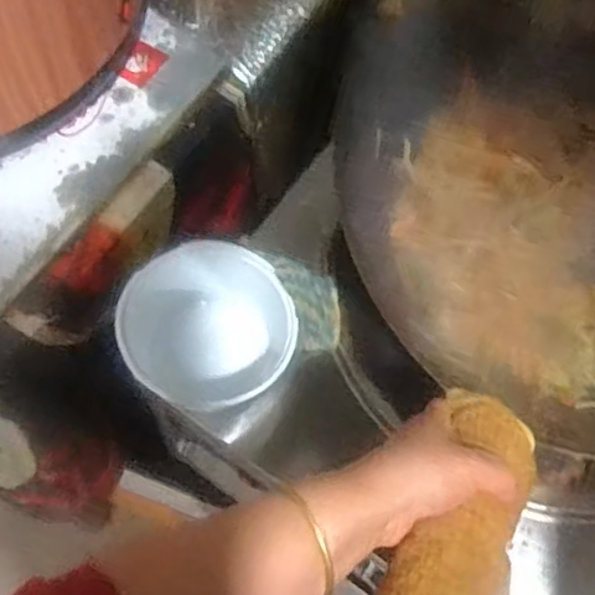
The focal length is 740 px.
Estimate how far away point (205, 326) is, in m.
0.568
